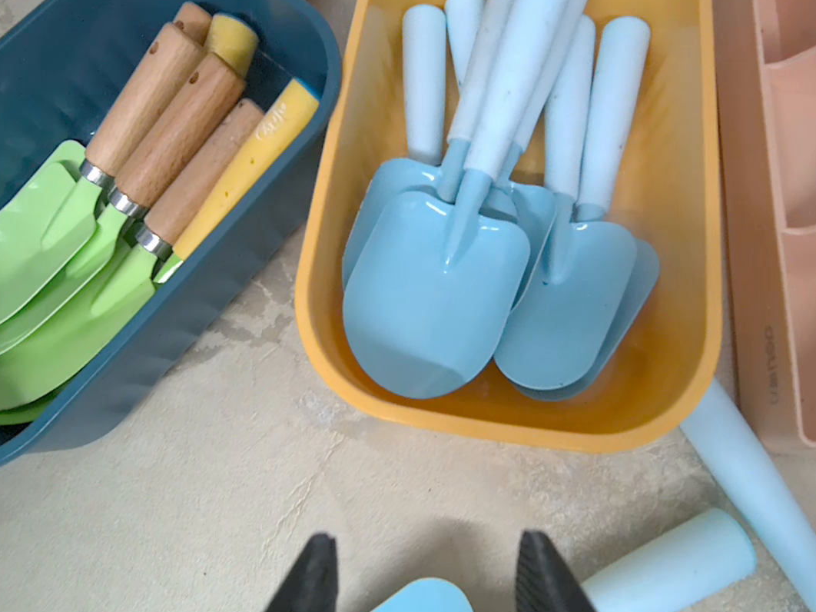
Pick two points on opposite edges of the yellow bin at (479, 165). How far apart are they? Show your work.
Actual size ≈ 16.6 cm
Opposite edges: (324, 148), (718, 193)
Size in the image = √((718 - 324)² + (193 - 148)²) = 397 px
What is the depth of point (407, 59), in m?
0.29
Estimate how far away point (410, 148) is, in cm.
27.8
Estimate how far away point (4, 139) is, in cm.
28.7
